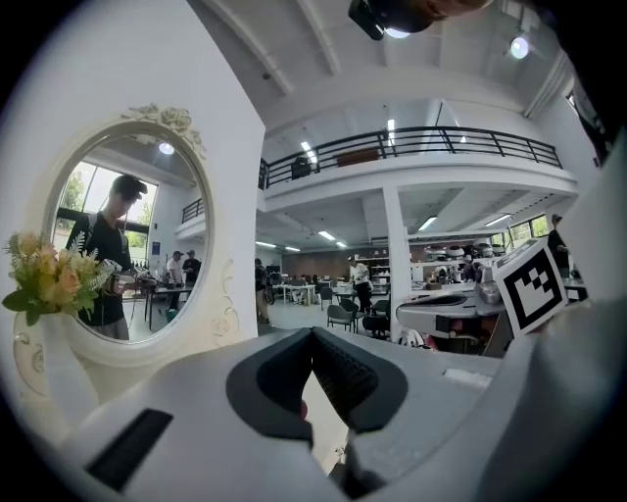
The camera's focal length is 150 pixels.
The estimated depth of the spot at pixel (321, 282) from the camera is 5.28 m.
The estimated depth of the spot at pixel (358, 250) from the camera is 5.25 m.
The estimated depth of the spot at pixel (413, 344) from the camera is 1.20 m.
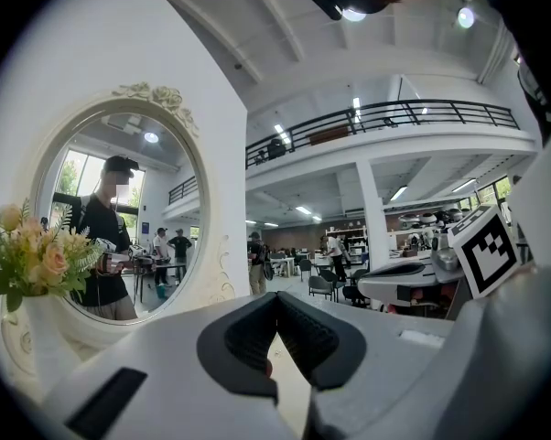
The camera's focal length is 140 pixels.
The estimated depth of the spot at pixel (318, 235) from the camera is 5.11 m.
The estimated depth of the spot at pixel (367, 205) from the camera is 1.89 m.
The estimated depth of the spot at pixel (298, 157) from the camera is 2.40 m.
